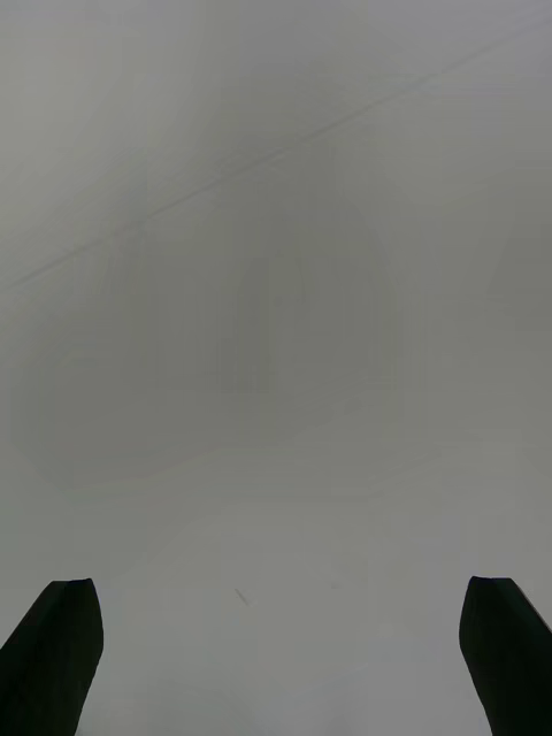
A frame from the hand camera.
<question>How far away does the spot at <340, 40> sit from the point where this was shot?
(A) 160 mm (B) 325 mm (C) 79 mm</question>
<answer>B</answer>
<question>distance camera the spot at <282, 534>
(A) 270 mm (B) 190 mm</question>
<answer>A</answer>
<question>From the camera, how far is the spot at <204, 573>?
(A) 494 mm (B) 279 mm</question>
<answer>B</answer>
<question>Please tell me whether the spot at <375, 537> or the spot at <182, 340> is farther from the camera.
(A) the spot at <375, 537> (B) the spot at <182, 340></question>
<answer>B</answer>
<question>Which is closer to where the photo was taken from, the spot at <305, 87> or the spot at <280, 576>?
(A) the spot at <280, 576> (B) the spot at <305, 87></question>
<answer>A</answer>
